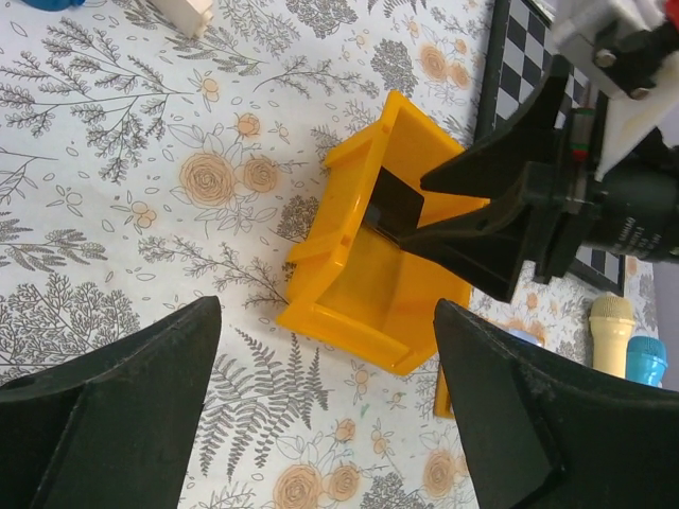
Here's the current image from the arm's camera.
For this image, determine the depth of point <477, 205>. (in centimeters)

33.2

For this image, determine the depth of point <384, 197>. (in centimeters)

36.4

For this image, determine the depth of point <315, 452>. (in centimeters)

31.6

